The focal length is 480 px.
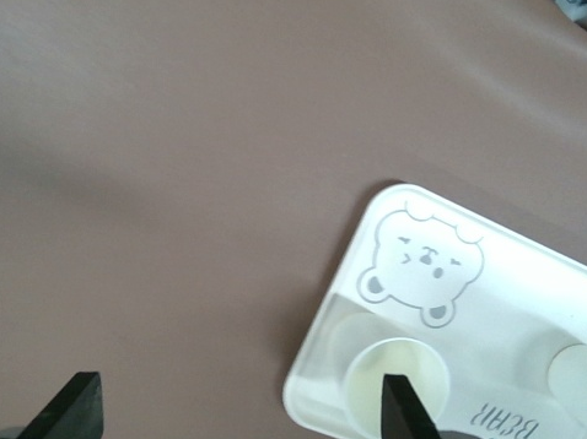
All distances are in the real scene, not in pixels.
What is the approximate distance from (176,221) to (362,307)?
168 mm

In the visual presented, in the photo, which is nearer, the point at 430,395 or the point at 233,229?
the point at 430,395

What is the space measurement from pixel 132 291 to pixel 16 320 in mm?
90

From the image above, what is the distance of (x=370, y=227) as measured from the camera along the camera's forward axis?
391 millimetres

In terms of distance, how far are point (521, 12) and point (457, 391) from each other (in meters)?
0.325

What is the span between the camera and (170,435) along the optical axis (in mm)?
389

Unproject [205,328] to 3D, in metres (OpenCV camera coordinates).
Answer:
(-0.071, 0.088, 0.382)

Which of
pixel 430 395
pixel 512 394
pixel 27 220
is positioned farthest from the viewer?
pixel 512 394

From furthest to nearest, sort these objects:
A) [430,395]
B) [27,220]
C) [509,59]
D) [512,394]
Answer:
[512,394]
[509,59]
[27,220]
[430,395]

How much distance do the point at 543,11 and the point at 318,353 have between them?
1.097ft

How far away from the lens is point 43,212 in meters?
0.348

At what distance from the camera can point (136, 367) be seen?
37.6 centimetres

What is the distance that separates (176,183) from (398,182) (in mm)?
178

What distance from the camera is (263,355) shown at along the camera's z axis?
1.291 ft

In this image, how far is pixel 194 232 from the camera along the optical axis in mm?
370

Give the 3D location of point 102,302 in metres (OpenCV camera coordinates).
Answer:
(-0.149, 0.065, 0.364)

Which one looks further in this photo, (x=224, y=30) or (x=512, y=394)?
(x=512, y=394)

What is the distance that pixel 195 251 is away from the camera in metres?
0.372

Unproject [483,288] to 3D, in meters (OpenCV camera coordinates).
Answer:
(0.164, 0.060, 0.418)

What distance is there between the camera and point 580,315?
44.0cm

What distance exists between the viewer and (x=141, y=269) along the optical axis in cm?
36.7

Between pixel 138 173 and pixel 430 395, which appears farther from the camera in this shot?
pixel 138 173

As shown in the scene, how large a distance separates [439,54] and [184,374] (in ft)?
1.082
